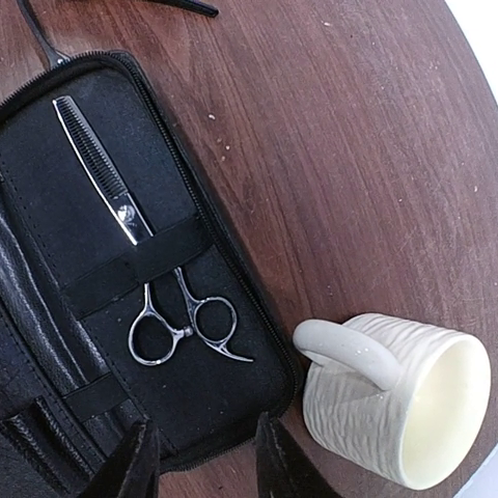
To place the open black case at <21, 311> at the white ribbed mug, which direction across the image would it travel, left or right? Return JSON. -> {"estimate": "right"}
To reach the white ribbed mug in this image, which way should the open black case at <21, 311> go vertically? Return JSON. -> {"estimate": "down"}
